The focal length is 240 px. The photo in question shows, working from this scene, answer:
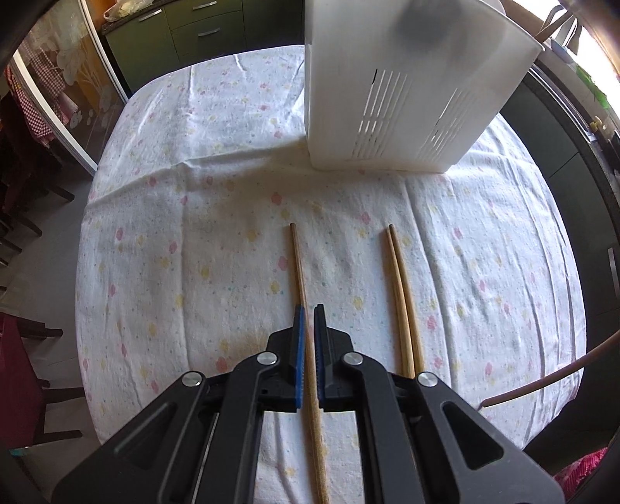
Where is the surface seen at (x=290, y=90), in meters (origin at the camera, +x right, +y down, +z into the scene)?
(-0.019, -0.182, 0.219)

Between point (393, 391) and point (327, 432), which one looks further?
point (327, 432)

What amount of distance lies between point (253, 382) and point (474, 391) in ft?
0.571

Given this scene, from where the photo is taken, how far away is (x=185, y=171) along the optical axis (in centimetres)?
17.8

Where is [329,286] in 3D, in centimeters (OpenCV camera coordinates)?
(1.4, 2.1, 15.3)

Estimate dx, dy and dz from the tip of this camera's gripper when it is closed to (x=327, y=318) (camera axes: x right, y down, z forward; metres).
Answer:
(0.013, 0.006, 0.016)

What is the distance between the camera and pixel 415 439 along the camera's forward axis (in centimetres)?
5.1

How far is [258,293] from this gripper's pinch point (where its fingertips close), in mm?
38

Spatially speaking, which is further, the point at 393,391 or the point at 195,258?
the point at 195,258

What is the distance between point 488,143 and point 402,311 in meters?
0.254

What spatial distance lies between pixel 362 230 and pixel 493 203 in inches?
6.10

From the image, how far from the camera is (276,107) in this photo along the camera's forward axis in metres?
0.208

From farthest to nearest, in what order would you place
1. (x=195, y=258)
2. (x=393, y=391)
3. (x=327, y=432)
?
(x=195, y=258) → (x=327, y=432) → (x=393, y=391)

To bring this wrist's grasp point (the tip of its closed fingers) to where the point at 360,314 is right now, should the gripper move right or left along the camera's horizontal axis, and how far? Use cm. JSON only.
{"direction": "right", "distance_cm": 3.4}

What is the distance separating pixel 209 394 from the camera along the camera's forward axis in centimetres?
6.3

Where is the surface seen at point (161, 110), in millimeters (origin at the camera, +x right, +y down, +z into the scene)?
(-180, -177, 212)

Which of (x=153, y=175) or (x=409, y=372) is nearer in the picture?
(x=409, y=372)

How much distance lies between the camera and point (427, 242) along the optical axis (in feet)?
0.544

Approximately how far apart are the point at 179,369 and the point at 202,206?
0.394ft

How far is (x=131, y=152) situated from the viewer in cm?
18.9

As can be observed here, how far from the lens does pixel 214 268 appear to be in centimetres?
15.4

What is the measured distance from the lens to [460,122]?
0.123 meters

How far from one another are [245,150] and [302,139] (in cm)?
5.1

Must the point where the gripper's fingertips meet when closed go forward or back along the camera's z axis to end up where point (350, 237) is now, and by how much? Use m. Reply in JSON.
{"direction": "forward", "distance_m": 0.034}

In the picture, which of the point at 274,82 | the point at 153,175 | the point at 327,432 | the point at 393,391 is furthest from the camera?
the point at 274,82

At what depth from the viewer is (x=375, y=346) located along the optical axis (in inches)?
5.59

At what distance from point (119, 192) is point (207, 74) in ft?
0.671
